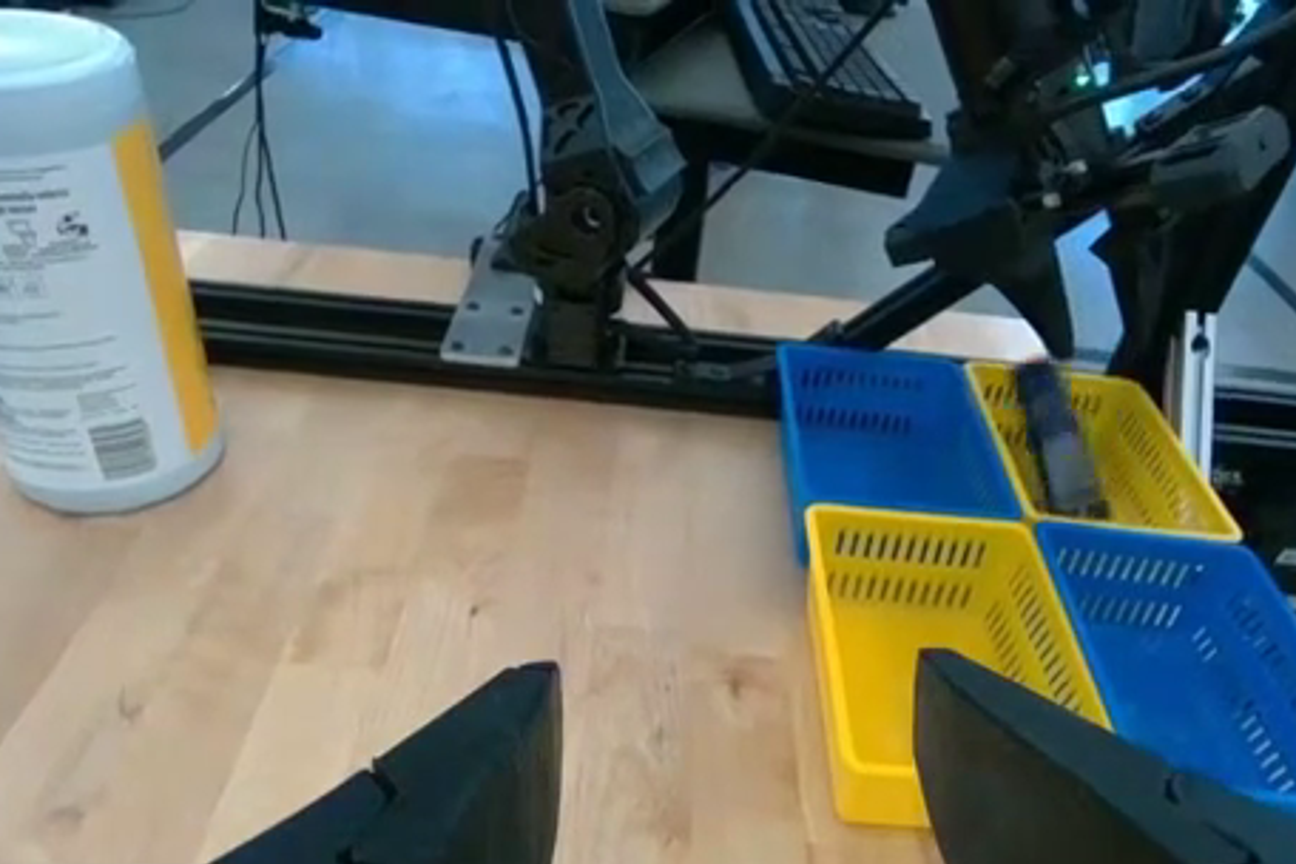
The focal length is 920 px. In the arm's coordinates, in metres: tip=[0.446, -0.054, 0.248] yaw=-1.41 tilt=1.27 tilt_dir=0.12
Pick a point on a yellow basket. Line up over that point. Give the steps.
Yellow basket: at (927, 581)
Going straight down, the gripper lands: below the image
Error right in the image ≈ 0.155 m
Error up in the image ≈ 0.274 m
Image right, in the arm's axes = (cos(yaw), sin(yaw)) = (cos(-1.41), sin(-1.41)) = (0.160, -0.987)
Image up, in the arm's axes = (-sin(yaw), cos(yaw)) = (0.987, 0.160)
Move = error right × image right + error up × image up = 0.155 × (0.160, -0.987) + 0.274 × (0.987, 0.160) = (0.295, -0.109) m
Goal = tip + move = (0.446, -0.054) + (0.295, -0.109) = (0.741, -0.163) m
Length of the move = √(0.295² + (-0.109)²) = 0.314 m
Lined up before moving (within 0.02 m)? 0.314 ≥ 0.02, so no
